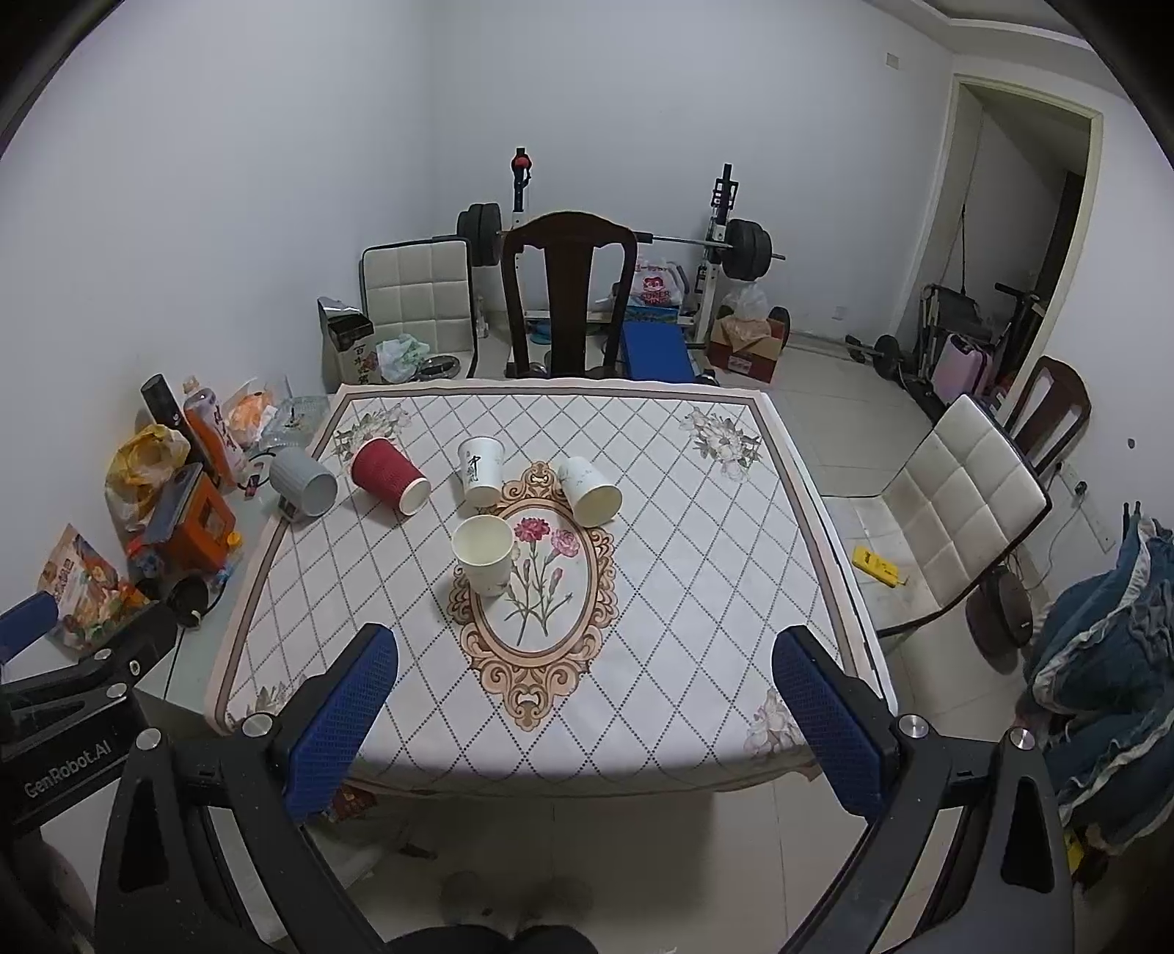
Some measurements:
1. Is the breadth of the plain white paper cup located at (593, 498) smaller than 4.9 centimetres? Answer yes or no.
no
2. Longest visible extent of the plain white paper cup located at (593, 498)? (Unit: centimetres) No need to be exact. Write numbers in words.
ten centimetres
